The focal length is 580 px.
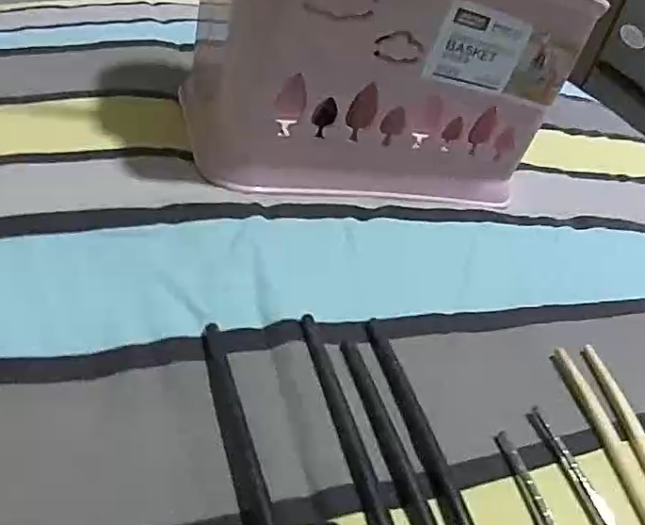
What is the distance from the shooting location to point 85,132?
21.7 centimetres

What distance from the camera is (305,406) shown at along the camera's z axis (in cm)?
14.6

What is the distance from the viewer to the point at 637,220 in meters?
0.294

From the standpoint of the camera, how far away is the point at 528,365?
18.2 centimetres

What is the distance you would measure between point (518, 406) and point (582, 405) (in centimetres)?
2.8

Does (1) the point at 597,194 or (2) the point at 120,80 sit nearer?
(2) the point at 120,80

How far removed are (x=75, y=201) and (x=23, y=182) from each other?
0.024m

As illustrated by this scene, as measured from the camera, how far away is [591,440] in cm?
16.6

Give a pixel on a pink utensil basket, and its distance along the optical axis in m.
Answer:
(390,66), 0.199 m

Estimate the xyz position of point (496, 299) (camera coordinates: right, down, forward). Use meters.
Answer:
(0.062, 0.011, 0.201)

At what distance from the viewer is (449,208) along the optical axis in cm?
23.7

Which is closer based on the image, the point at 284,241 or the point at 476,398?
the point at 476,398

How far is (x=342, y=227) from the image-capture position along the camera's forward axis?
0.670 feet

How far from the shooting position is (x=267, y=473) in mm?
129

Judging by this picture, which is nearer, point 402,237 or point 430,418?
point 430,418

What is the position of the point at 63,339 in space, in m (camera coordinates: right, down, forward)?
(-0.068, 0.018, 0.141)

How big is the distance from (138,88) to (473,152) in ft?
0.496

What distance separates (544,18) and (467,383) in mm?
139
